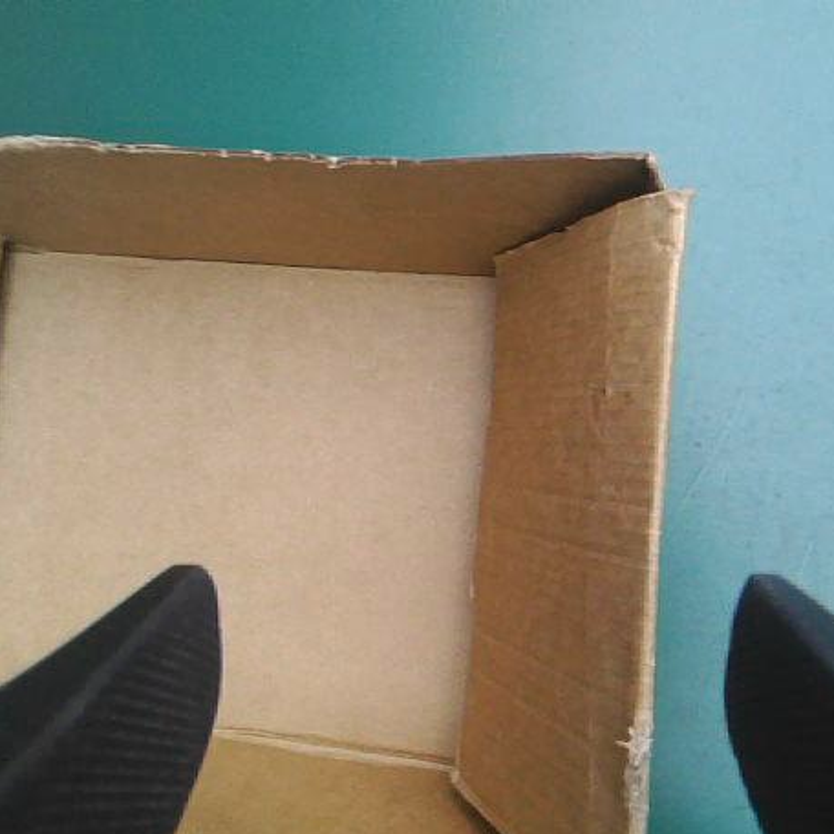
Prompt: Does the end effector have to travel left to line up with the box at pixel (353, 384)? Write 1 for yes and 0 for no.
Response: 1

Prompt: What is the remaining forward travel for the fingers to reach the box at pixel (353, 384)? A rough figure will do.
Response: 21 cm

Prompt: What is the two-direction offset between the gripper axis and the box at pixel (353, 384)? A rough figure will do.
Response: left by 4 cm; down by 4 cm

